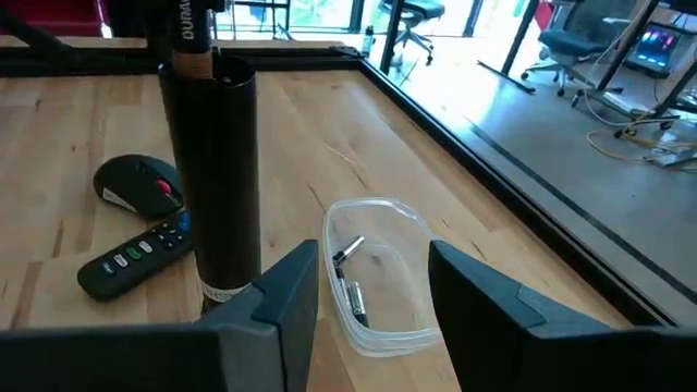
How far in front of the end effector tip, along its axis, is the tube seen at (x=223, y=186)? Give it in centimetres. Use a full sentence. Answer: Along where the gripper points, the separation between its tips and the tube seen at (x=223, y=186) is 4.6cm.
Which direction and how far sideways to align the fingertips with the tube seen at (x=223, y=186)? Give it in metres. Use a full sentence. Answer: The side-to-side move that centers the gripper on the tube seen at (x=223, y=186) is 0.064m to the left.
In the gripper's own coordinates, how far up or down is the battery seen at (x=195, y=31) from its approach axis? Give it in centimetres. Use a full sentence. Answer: The up/down offset of the battery seen at (x=195, y=31) from the tool axis, in the gripper's own frame, is 6.6cm up.
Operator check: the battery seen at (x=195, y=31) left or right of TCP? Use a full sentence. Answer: Compared with the jaws, the battery seen at (x=195, y=31) is off to the left.
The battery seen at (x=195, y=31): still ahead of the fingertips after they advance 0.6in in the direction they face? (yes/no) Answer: yes
